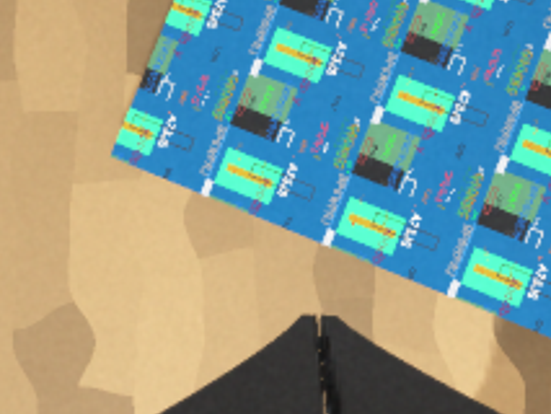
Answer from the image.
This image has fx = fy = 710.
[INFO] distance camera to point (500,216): 13.8 inches
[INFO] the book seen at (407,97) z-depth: 13.8 inches
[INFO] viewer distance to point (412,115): 13.8 inches
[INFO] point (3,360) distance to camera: 15.1 inches
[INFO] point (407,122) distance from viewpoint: 13.8 inches
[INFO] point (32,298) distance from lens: 15.0 inches
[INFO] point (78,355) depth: 15.0 inches
